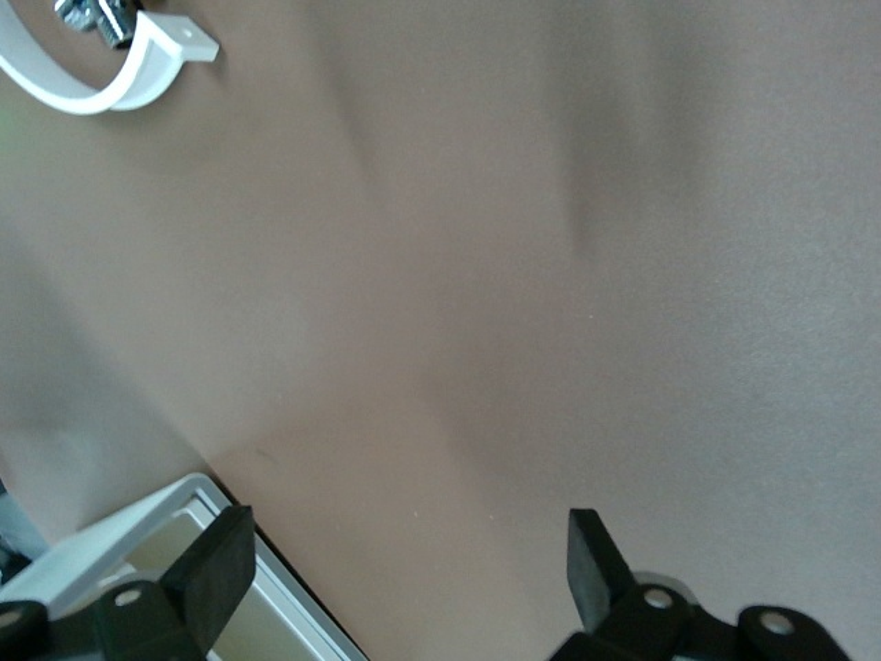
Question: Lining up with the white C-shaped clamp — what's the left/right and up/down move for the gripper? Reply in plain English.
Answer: 11.4 cm to the left and 18.7 cm up to line up with the white C-shaped clamp.

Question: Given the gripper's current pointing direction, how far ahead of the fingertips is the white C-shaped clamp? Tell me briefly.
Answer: The white C-shaped clamp: 8.9 cm.

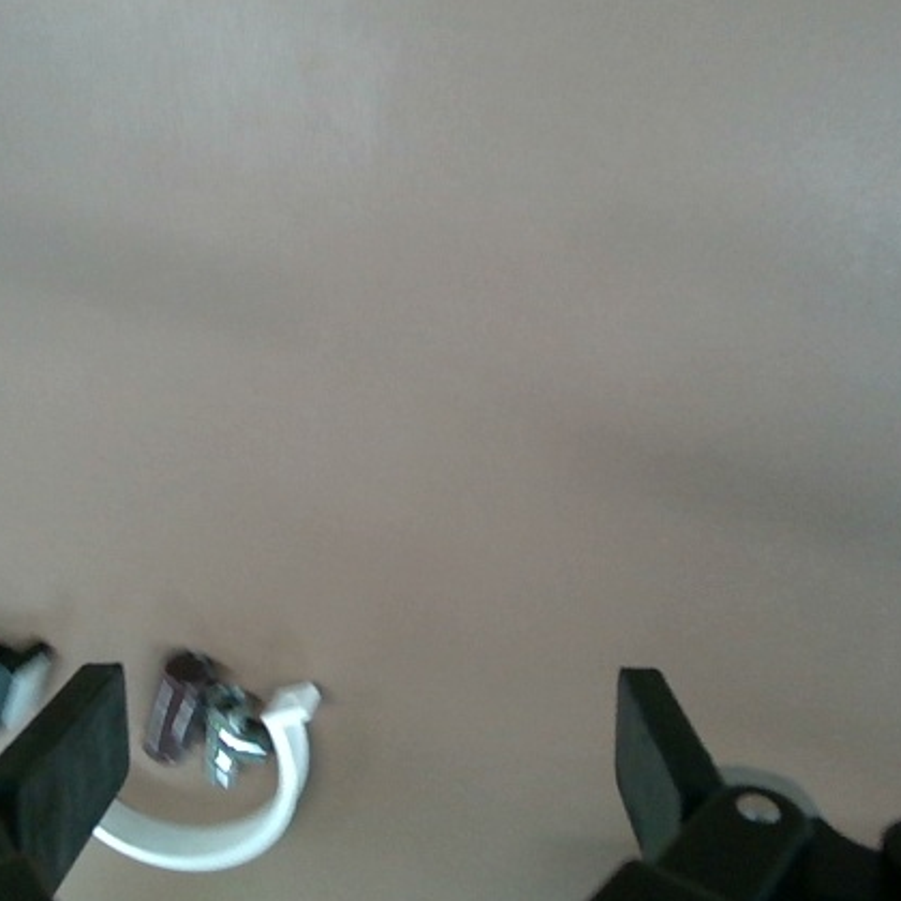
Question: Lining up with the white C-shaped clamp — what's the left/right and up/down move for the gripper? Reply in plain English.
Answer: 15.9 cm to the left and 24.6 cm down to line up with the white C-shaped clamp.

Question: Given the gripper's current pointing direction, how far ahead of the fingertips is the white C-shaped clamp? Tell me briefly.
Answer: The white C-shaped clamp: 33.4 cm.

